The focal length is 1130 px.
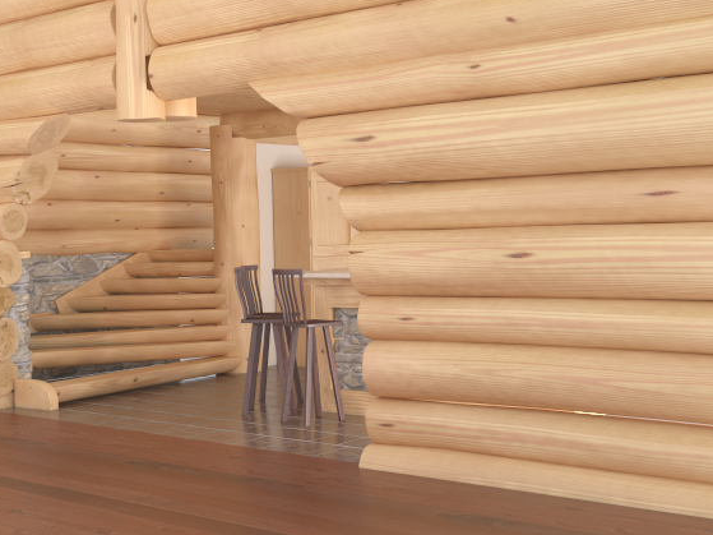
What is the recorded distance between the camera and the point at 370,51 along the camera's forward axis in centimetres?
780

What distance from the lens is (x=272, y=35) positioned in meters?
8.32

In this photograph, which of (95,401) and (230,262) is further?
(230,262)

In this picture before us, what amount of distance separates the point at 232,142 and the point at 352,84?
542cm

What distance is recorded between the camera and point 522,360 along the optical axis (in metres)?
7.15

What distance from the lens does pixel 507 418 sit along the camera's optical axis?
7283 mm

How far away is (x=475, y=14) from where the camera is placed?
285 inches

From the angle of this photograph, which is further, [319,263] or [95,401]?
[319,263]

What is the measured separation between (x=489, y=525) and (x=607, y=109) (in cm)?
248

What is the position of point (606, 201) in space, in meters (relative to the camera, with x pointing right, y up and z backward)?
(1.49, 0.40, -6.87)

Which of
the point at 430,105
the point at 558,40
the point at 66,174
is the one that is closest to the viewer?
the point at 558,40

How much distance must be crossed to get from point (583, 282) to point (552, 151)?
814 millimetres

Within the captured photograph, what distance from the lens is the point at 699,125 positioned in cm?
638

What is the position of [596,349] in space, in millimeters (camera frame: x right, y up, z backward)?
(1444, -491, -6972)

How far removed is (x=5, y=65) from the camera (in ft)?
34.1

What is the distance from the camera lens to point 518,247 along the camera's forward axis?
23.4ft

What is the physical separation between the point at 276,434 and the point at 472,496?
8.37ft

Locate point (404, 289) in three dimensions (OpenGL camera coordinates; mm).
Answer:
(326, -146, -7734)

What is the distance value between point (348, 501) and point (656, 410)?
1875 millimetres

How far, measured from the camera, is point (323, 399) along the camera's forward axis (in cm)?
1029

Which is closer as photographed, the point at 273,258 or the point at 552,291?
the point at 552,291

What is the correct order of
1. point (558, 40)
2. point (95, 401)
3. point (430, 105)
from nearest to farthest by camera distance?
point (558, 40)
point (430, 105)
point (95, 401)

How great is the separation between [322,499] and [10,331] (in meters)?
5.01
